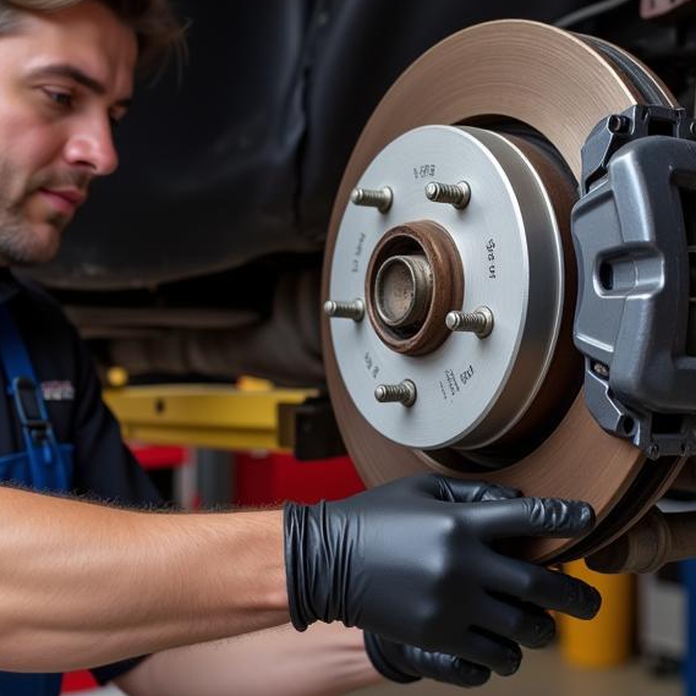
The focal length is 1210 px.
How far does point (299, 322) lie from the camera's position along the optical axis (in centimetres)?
134

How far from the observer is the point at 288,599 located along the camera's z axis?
61cm

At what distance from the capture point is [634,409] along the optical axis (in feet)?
1.63

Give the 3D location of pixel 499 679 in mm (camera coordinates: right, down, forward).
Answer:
(517, 1128, 4166)

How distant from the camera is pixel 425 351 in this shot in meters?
0.59

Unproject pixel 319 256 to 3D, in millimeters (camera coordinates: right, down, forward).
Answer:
(-29, -95, 1245)

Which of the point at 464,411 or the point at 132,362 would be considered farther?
the point at 132,362

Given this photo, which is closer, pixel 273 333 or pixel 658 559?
pixel 658 559

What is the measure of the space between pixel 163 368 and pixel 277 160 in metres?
0.72

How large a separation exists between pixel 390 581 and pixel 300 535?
0.17 ft

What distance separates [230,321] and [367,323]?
0.77 meters

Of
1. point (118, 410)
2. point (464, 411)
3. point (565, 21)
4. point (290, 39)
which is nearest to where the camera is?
point (464, 411)

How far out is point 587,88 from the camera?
1.81ft

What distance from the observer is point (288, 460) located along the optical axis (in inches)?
120

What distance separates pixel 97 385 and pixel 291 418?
0.28 m

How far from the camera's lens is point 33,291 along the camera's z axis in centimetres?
105

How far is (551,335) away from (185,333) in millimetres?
1113

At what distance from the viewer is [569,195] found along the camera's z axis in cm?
57

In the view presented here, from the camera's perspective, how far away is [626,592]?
166 inches

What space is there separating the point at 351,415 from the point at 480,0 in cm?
34

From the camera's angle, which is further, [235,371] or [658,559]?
[235,371]

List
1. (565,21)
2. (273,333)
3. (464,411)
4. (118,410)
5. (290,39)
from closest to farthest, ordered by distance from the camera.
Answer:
(464,411), (565,21), (290,39), (273,333), (118,410)

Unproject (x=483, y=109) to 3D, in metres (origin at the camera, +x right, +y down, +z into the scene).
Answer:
(0.07, -0.12, 0.61)
